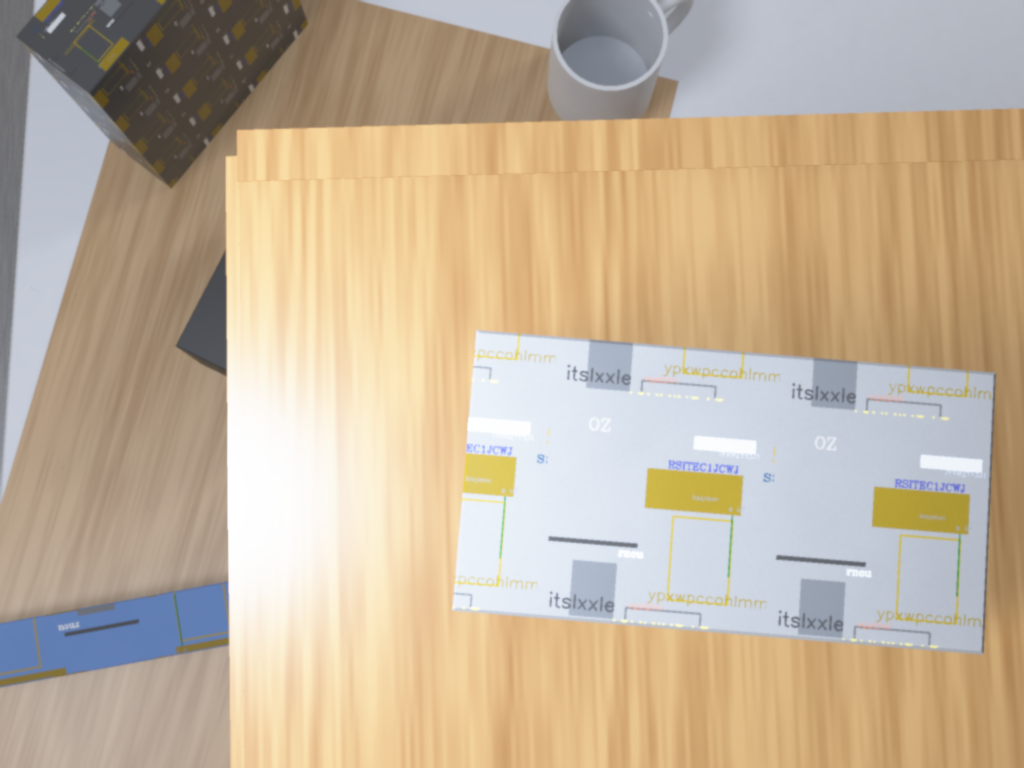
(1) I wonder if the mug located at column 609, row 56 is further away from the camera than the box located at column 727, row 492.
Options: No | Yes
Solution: Yes
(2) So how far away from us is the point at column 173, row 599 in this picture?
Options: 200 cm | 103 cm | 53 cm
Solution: 103 cm
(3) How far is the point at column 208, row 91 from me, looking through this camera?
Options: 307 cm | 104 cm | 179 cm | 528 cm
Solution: 104 cm
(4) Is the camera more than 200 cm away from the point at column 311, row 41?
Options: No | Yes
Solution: No
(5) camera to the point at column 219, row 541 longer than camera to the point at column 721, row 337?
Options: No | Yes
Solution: Yes
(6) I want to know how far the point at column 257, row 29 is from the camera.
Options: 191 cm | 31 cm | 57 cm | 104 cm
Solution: 104 cm
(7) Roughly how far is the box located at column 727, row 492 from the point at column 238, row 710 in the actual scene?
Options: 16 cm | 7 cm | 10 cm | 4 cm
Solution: 16 cm
